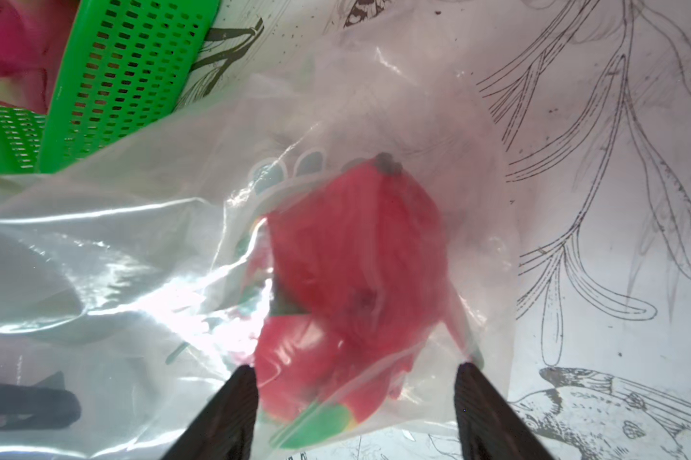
(1) If a marble started at the pink dragon fruit at (28, 12) and rolled straight toward the left edge of the photo, would it cross the photo's centre line?
(A) no
(B) yes
Solution: A
(2) Could the gripper sweep through the whole right half of the photo and hit the pink dragon fruit at (28, 12)?
(A) yes
(B) no
Solution: B
